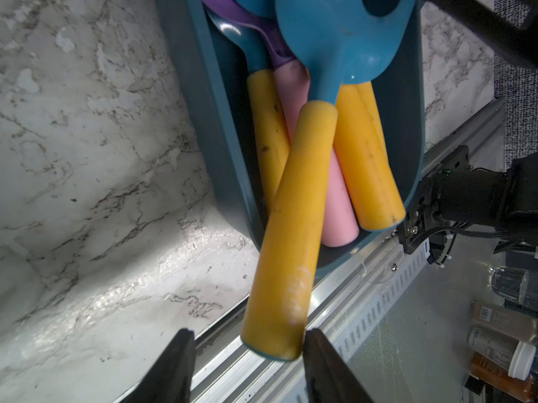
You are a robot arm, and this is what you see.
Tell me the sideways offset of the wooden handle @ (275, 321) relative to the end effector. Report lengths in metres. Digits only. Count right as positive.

0.009

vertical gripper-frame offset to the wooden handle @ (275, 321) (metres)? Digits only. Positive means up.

0.021

